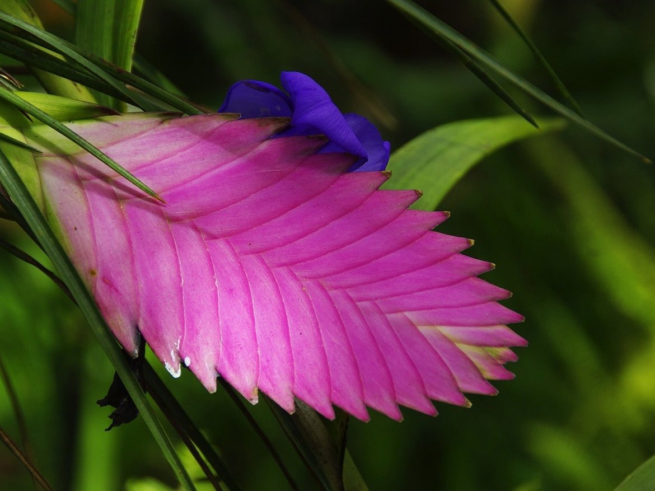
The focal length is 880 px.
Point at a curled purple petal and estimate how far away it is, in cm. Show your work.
Position in the image: (310, 117)
Endpoints: (235, 83), (389, 151)
Apparent size = √((389 - 235)² + (151 - 83)²) = 168 px
Real size ≈ 4.1 cm
Depth = focal length · real size / apparent size = 880 · 4.1 / 168 = 21.5 cm
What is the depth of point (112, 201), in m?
0.20
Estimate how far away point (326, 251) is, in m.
0.20
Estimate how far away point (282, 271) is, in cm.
20.1
